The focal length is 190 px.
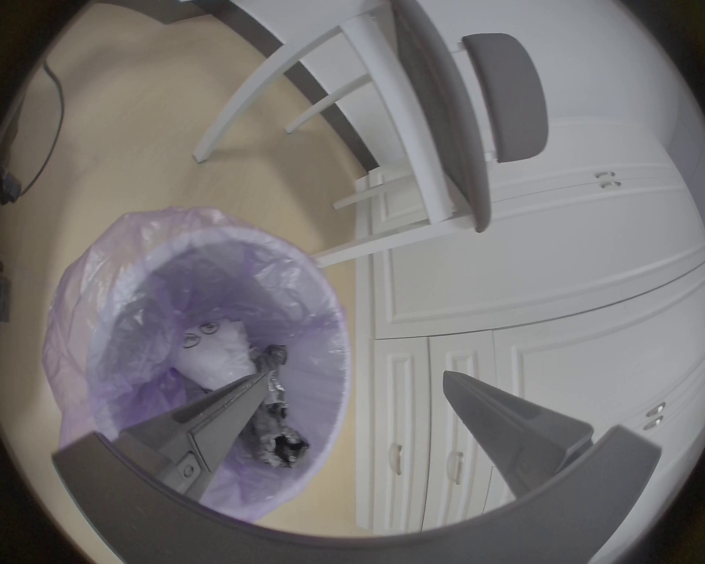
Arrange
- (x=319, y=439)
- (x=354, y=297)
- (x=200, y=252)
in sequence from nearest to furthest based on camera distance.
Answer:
(x=200, y=252) → (x=319, y=439) → (x=354, y=297)

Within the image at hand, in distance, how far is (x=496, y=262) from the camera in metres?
0.48

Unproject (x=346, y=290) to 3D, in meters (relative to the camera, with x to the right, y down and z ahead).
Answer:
(-0.022, 0.030, 0.687)

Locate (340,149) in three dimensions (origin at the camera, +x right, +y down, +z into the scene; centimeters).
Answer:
(-6.2, -68.0, 85.5)

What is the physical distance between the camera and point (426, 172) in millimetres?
233

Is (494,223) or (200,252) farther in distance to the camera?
(494,223)

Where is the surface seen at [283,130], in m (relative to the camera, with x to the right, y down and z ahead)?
(-0.232, -0.509, 0.510)

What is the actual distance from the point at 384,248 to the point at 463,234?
1.270ft

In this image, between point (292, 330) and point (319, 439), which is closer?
point (319, 439)

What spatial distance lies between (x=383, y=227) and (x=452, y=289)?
1.202 feet

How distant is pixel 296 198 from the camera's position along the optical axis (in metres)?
0.53

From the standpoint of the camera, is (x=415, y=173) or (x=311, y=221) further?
(x=311, y=221)

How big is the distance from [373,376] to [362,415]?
0.14 m

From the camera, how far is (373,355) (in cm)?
61.9

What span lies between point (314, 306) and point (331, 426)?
131mm

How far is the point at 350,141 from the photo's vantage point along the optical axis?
0.90 meters

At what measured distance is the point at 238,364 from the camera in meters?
0.17

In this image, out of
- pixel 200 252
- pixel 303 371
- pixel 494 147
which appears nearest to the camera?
pixel 200 252

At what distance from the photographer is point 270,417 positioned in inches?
5.90

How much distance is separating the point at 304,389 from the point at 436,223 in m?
0.30

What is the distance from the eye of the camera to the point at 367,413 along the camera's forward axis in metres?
0.56

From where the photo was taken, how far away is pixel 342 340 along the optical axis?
0.695ft

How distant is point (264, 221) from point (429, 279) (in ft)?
1.65
